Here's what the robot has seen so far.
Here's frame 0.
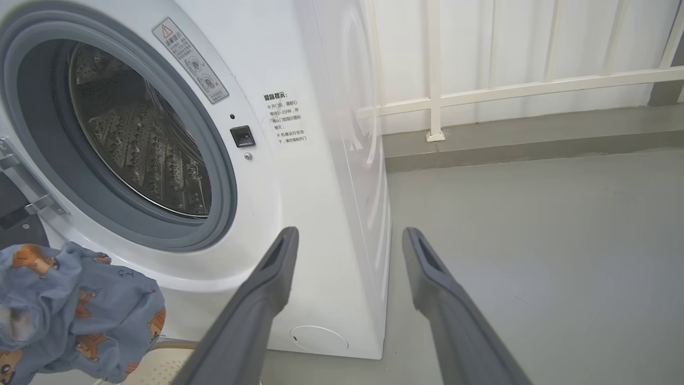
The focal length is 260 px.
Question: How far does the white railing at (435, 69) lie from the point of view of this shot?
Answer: 86 cm

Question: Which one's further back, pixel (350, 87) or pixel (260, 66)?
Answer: Pixel (350, 87)

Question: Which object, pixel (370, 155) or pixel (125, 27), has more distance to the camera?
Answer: Pixel (370, 155)

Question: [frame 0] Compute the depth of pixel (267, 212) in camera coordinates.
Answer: 33 cm

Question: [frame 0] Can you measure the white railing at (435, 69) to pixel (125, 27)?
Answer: 85 cm

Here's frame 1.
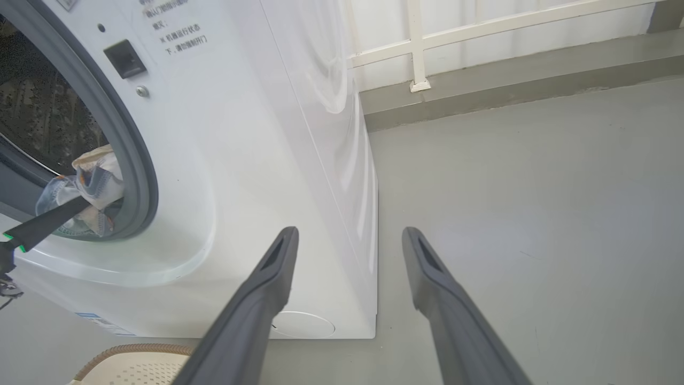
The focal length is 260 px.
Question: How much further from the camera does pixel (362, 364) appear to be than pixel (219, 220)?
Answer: 15 cm

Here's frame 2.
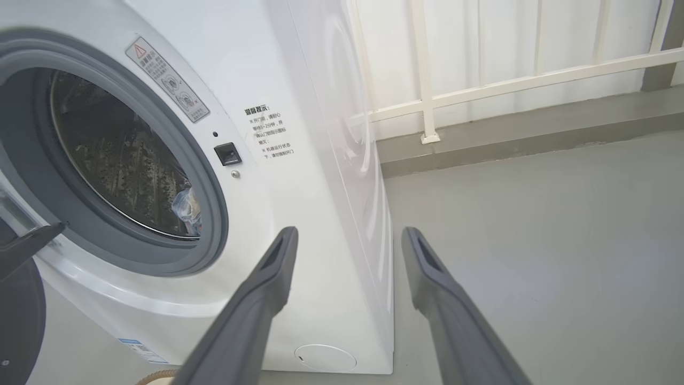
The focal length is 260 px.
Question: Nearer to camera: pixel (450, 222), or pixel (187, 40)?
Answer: Pixel (187, 40)

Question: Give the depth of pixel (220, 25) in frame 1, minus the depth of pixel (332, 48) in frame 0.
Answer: -12 cm

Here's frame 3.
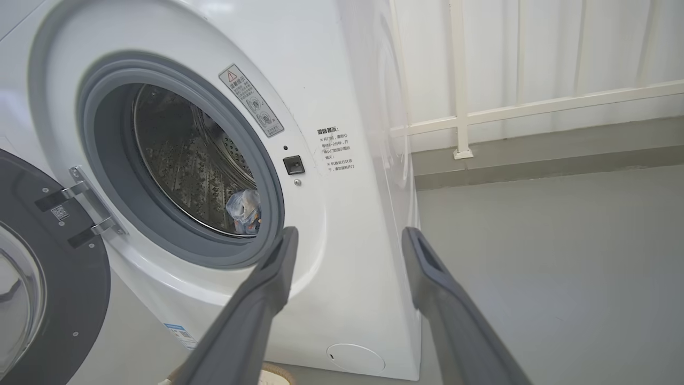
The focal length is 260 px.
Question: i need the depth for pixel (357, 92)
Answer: 23 cm

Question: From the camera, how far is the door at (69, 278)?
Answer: 40 cm

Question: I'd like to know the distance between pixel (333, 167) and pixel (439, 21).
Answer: 81 cm

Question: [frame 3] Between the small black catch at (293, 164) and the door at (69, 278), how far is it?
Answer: 43 cm

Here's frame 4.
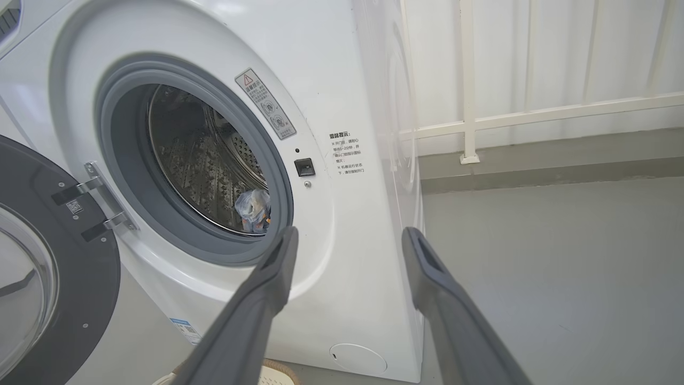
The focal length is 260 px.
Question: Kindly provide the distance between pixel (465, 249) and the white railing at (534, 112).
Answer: 55 cm

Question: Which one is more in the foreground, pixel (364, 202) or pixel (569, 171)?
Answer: Pixel (364, 202)

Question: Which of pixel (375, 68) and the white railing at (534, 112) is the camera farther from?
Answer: The white railing at (534, 112)

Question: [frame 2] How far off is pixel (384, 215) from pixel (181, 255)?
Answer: 41 cm

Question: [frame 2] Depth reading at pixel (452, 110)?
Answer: 101 cm

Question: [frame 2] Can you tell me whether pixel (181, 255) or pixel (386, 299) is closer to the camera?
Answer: Pixel (181, 255)

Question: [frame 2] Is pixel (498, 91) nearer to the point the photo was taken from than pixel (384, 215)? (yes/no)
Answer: No

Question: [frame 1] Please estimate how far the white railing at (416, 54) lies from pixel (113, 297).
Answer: 95 cm

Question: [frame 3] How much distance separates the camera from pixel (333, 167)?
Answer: 27 cm

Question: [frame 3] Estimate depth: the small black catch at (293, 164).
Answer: 31 cm

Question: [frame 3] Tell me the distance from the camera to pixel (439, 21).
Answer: 81 cm

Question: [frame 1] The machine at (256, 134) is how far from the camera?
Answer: 18 cm

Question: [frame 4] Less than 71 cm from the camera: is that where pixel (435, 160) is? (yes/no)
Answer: No

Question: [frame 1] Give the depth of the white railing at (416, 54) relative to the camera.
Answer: 83 cm

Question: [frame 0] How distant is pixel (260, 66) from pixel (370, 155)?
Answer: 27 cm

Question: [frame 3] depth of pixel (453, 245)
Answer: 74 cm

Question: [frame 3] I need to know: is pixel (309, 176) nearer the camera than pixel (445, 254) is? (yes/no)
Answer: Yes

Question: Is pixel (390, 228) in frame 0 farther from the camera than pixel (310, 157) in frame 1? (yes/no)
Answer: Yes

